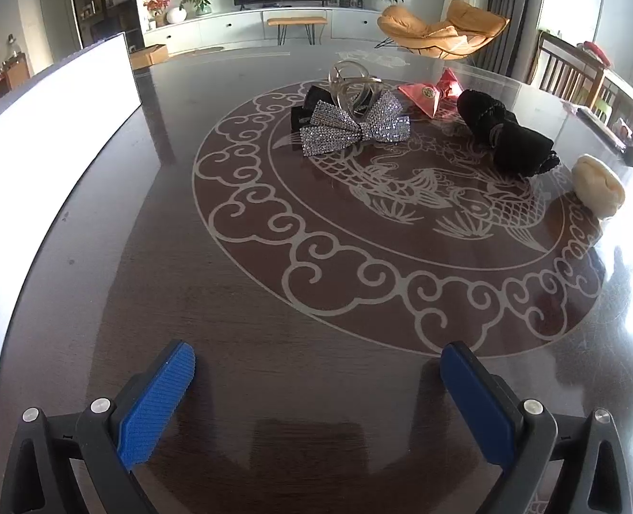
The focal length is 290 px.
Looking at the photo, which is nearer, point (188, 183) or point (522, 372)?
point (522, 372)

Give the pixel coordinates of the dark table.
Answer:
[227,310]

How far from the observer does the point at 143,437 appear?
0.061 metres

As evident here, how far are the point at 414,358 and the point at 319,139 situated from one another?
15.0 centimetres

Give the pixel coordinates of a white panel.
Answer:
(27, 143)

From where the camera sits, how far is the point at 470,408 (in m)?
0.076

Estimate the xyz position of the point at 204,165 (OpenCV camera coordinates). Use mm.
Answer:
(-77, -63, 186)

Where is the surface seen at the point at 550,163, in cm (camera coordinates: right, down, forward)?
(19.2, -7.7, 17.6)

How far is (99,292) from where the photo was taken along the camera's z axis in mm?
124

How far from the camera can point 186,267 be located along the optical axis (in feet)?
0.444

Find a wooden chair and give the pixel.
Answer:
[571,76]

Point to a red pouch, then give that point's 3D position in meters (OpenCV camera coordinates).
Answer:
(433,93), at (0.116, -0.163, 0.244)

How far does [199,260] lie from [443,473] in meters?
0.145

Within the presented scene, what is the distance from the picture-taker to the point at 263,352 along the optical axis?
112 mm

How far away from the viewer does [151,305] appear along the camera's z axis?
0.401 feet

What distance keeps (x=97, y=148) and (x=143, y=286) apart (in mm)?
176

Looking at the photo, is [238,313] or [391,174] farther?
[391,174]

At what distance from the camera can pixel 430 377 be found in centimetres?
10.6

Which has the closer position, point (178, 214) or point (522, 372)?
point (522, 372)

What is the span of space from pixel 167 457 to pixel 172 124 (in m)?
0.261

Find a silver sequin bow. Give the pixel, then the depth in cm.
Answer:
(354, 129), 19.2 cm

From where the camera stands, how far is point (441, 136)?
220 millimetres
